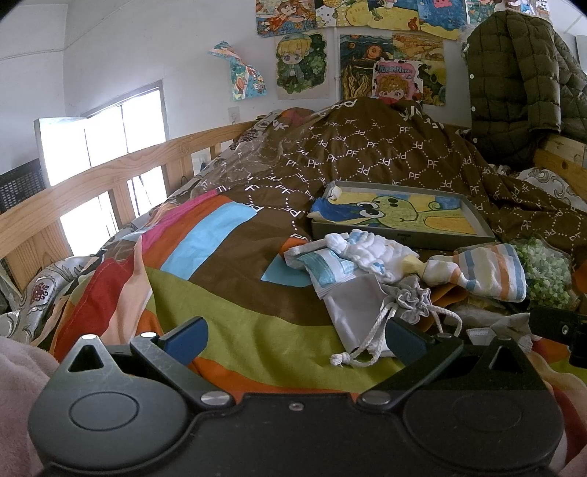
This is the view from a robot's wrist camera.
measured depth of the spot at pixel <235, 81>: 1233mm
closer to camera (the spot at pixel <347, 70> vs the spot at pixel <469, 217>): the spot at pixel <469, 217>
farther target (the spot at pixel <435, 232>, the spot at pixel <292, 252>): the spot at pixel <435, 232>
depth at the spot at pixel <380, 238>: 415mm
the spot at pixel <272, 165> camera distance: 687mm
